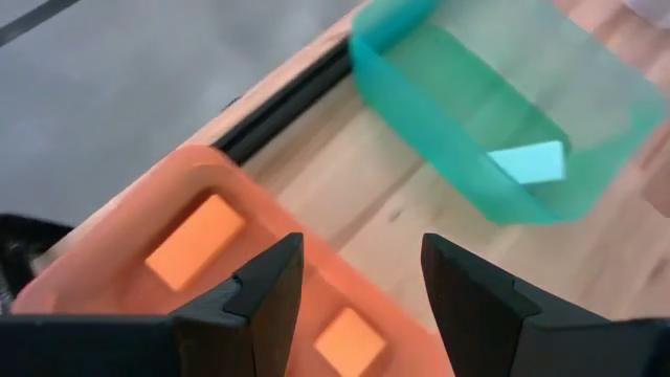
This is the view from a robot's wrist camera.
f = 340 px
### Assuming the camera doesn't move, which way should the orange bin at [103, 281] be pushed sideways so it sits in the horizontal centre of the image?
right

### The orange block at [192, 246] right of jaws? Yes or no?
no

